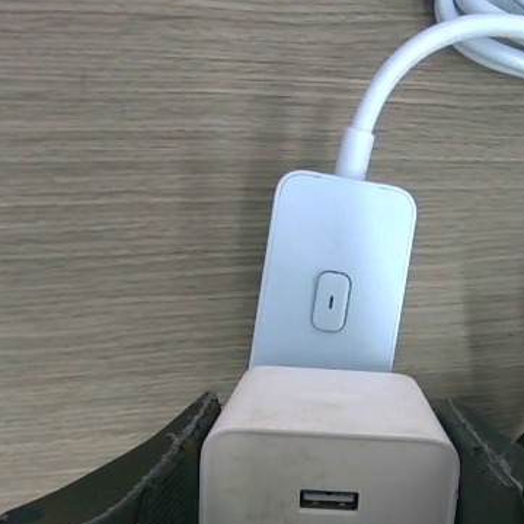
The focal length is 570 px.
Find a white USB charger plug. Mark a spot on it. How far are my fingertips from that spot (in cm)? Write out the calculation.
Where the fingertips would meet: pixel (336, 409), depth ≈ 14.9 cm
White USB charger plug: pixel (326, 486), depth ≈ 11.2 cm
Forward = object depth − fingertip depth = 11.2 − 14.9 = -3.7 cm
Right of the fingertips ≈ -0.1 cm
Down from the fingertips ≈ 1.1 cm
Straight-line distance = √(forward² + right² + down²) = √((-3.7)² + (-0.1)² + 1.1²) = 3.9 cm
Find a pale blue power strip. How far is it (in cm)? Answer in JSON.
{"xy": [334, 278], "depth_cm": 16.7}
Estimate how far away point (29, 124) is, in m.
0.204
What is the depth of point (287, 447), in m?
0.111
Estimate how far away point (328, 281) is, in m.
0.167
